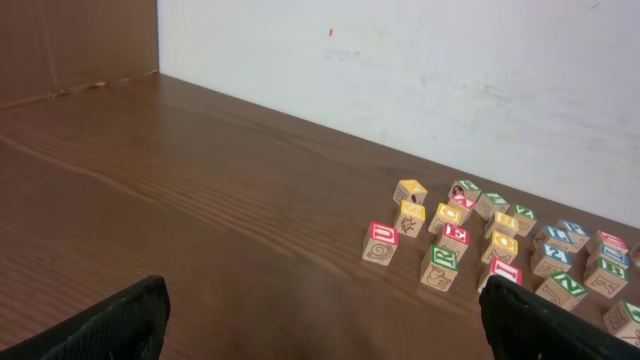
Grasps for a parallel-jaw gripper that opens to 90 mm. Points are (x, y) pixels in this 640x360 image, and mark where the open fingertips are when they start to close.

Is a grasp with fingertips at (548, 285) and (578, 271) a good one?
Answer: No

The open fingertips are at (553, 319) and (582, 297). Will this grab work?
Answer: Yes

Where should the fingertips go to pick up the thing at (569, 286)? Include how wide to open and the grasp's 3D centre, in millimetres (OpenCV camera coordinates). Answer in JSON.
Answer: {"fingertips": [[529, 280], [580, 321]], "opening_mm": 56, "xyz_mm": [250, 130, 348]}

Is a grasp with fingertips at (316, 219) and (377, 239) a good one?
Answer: No

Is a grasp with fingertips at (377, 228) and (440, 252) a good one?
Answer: No

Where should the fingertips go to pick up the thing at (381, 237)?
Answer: [[353, 242], [400, 255]]

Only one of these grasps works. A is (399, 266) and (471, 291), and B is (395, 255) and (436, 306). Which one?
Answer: A

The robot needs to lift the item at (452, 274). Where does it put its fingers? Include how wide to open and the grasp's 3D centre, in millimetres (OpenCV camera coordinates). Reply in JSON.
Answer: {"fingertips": [[411, 263], [458, 281]], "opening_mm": 51, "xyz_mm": [119, 98, 344]}

